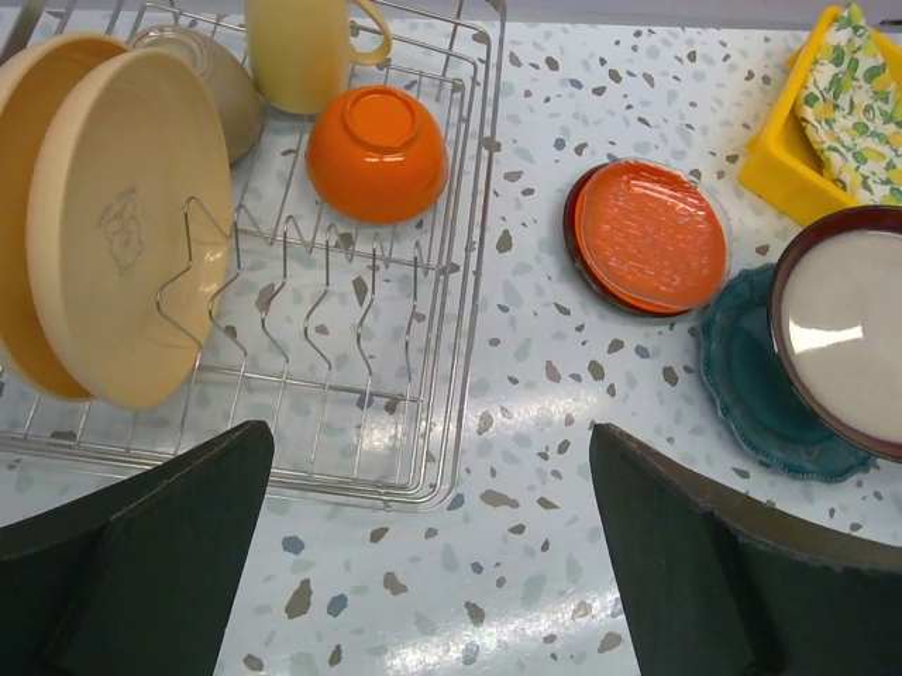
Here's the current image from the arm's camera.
Between saying the tan plate at x=133, y=147 is on the photo's right and saying it is on the photo's left, which is accurate, the first or the second?
the second
Is the orange plate at x=650, y=233 neither left of the centre nor in the exact middle of the photo?
yes
Stitching this image onto the left end of a panorama, would the orange plate at x=650, y=233 sit nearer the stitch line than the far edge?
yes
Turn this picture through a full turn: is the tan plate at x=133, y=147 then on the right or left of it?
left
